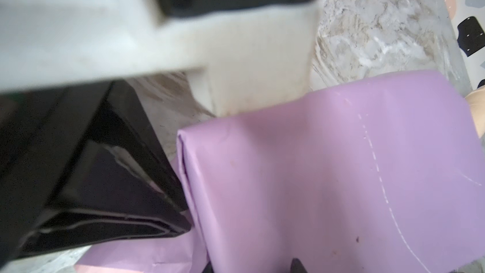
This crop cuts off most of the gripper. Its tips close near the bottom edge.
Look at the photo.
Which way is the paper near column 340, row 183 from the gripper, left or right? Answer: Right, judging by the image.
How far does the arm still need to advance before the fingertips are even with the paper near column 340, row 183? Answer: Roughly 28 mm.
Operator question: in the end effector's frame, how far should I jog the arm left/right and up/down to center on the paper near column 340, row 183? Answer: The gripper should go 49 mm right and 29 mm up.
